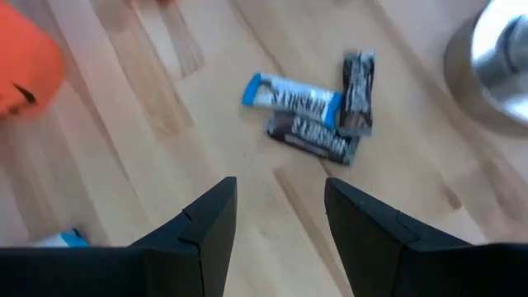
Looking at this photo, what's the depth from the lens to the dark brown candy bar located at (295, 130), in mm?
246 millimeters
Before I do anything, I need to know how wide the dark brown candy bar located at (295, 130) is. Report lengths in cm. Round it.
3 centimeters
